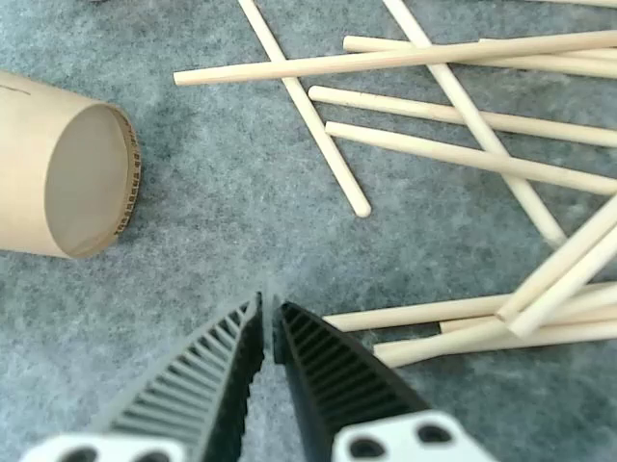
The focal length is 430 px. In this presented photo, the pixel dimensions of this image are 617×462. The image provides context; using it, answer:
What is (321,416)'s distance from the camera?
0.081 m

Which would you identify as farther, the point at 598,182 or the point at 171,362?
the point at 598,182

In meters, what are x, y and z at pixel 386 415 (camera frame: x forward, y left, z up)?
(0.081, -0.015, -0.034)

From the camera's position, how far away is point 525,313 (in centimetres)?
12.0

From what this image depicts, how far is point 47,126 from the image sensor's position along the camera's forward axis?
0.120 meters

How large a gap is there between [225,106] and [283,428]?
0.119m

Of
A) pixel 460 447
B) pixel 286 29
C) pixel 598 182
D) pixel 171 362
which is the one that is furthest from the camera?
pixel 286 29

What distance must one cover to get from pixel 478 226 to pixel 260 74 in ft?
0.309

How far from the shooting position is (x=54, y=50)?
0.195 metres

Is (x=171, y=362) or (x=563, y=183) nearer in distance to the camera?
(x=171, y=362)

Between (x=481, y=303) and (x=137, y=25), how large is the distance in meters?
0.178

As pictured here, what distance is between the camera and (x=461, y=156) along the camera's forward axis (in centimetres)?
13.9

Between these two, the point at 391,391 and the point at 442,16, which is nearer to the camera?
the point at 391,391

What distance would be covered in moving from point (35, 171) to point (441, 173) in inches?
4.79

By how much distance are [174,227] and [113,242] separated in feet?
0.081

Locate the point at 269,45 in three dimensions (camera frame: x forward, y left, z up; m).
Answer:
(0.169, 0.014, 0.073)

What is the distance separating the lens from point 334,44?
16.6 centimetres

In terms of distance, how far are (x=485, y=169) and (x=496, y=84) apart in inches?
1.21

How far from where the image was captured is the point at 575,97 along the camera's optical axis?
0.142m

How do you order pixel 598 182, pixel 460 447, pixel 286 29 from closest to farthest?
pixel 460 447
pixel 598 182
pixel 286 29

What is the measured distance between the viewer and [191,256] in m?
0.158

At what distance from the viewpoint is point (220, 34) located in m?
0.179

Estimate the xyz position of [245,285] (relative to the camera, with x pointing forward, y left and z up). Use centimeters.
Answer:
(15.1, 2.1, -1.8)
